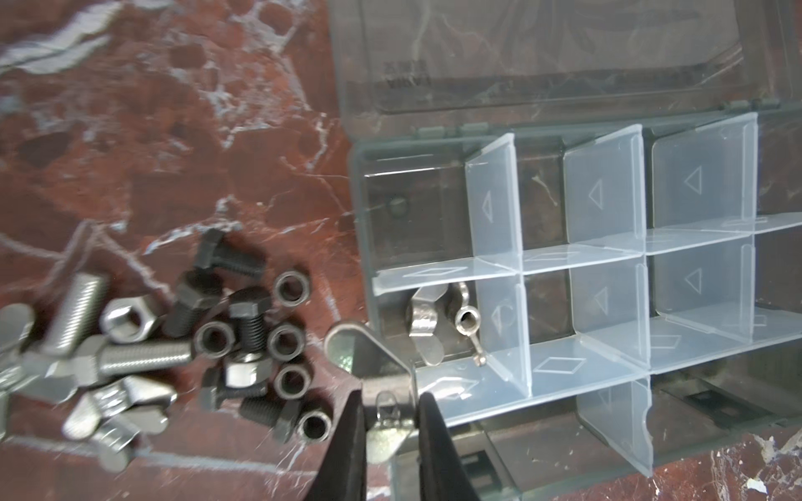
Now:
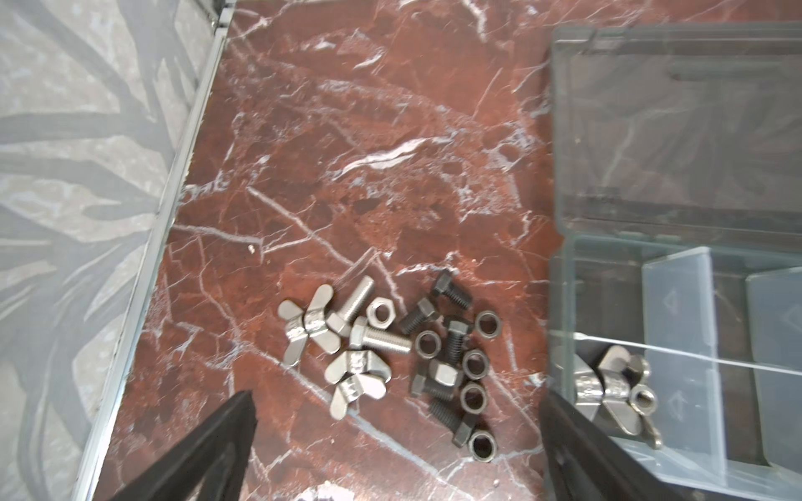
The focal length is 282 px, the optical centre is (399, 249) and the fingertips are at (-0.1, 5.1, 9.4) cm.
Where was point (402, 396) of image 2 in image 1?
[207, 407]
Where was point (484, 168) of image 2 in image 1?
[242, 51]
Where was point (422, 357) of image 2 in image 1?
[211, 358]
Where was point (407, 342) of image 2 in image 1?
[182, 347]
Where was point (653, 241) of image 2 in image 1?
[459, 135]
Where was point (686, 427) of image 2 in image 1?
[505, 338]
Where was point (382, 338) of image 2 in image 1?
[138, 356]
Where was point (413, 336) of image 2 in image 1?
[190, 336]
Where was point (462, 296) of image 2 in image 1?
[245, 262]
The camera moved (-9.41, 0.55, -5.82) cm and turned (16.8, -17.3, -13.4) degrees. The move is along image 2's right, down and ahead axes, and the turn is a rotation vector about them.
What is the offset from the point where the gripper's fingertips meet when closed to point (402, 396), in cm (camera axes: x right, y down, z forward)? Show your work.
In image 1: (207, 407)
Lens distortion: small
With the camera's turn undone = (207, 407) rotated by (-16.8, 17.3, 13.4) degrees = (250, 452)
Disparity in x = 250 - 402 = -152 px
Pixels from centre = 250 - 399 = -149 px
Depth = (focal length × move right - pixels from centre × move ahead) / disparity = (282 × (-9.41) - (-149) × (-5.82)) / (-152) = (-2653.62 - 867.18) / (-152) = -3520.8 / (-152) = 23.2 cm
Right of the camera ≈ 0.3 cm
Down from the camera ≈ 11.3 cm
Offset = (right, down, depth) - fingertips = (0.3, 11.3, 23.2) - (-0.1, 5.1, 9.4) = (0.4, 6.2, 13.8) cm
Between the fingers? no
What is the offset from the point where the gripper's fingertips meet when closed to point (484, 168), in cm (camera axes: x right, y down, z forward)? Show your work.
In image 1: (242, 51)
Lens distortion: small
With the camera's turn undone = (242, 51) rotated by (-16.8, 17.3, 13.4) degrees = (383, 152)
Disparity in x = 383 - 484 = -101 px
Pixels from centre = 383 - 399 = -16 px
Depth = (focal length × move right - pixels from centre × move ahead) / disparity = (282 × (-9.41) - (-16) × (-5.82)) / (-101) = (-2653.62 - 93.12) / (-101) = -2746.74 / (-101) = 27.2 cm
Right of the camera ≈ 8.2 cm
Down from the camera ≈ -7.3 cm
Offset = (right, down, depth) - fingertips = (8.2, -7.3, 27.2) - (-0.1, 5.1, 9.4) = (8.3, -12.4, 17.8) cm
Between the fingers? no
